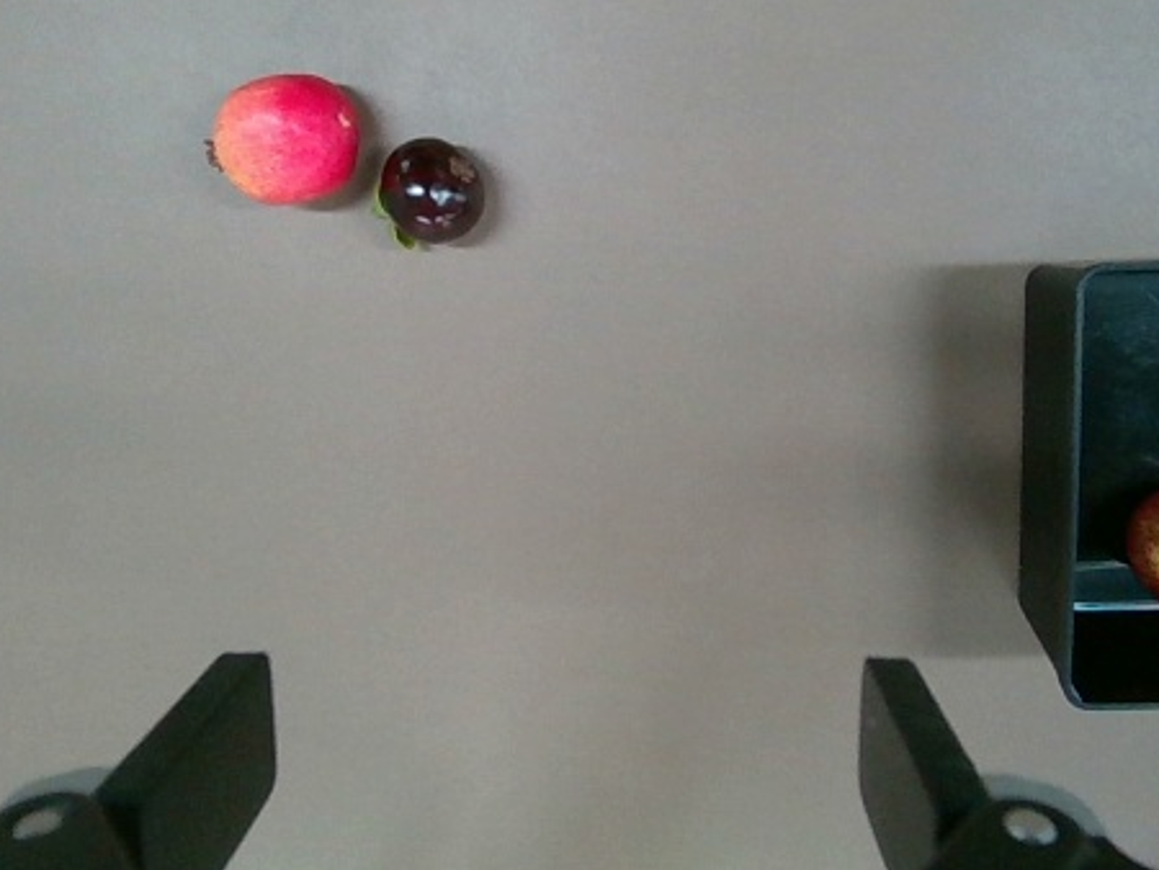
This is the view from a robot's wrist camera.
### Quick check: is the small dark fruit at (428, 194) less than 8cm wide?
Yep.

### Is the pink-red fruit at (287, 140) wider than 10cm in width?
Nope.

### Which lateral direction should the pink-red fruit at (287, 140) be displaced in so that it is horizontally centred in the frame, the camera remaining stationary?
Right.

